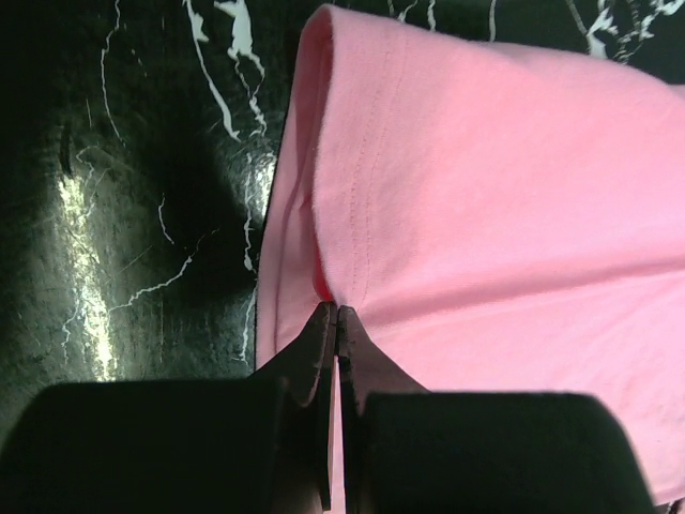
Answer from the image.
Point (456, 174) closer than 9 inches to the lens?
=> Yes.
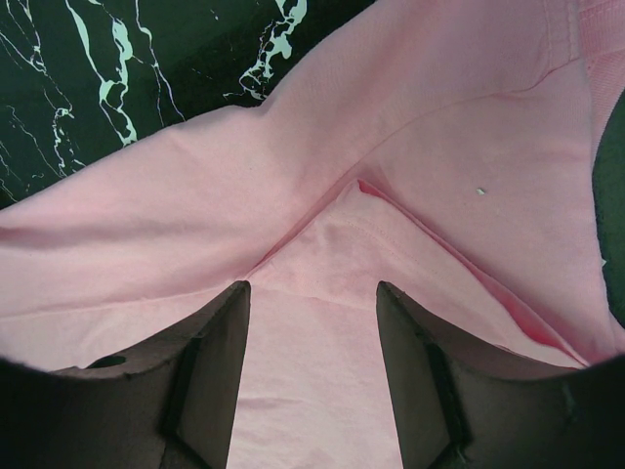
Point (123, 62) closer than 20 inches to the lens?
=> Yes.
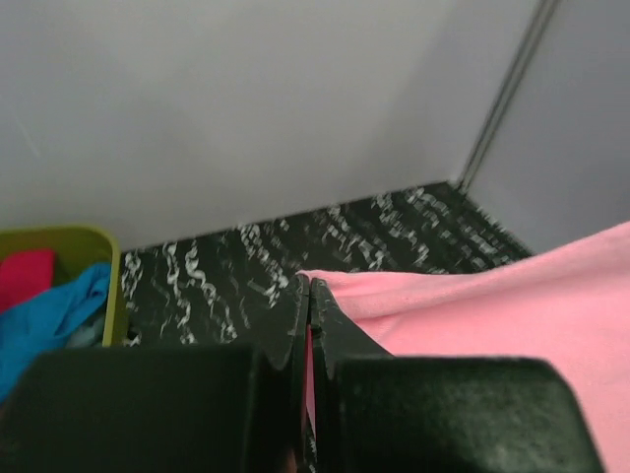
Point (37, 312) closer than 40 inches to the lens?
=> Yes.
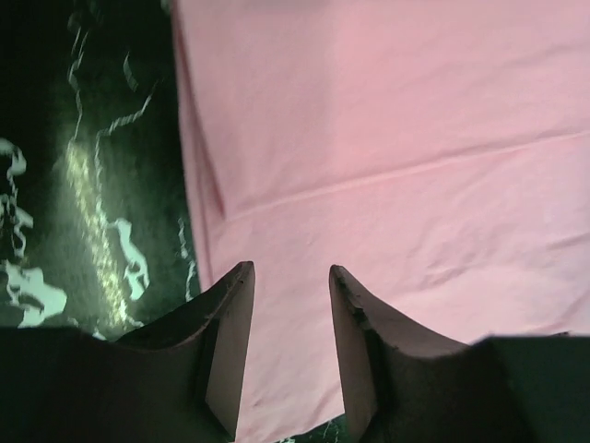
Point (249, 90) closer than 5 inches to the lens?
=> No.
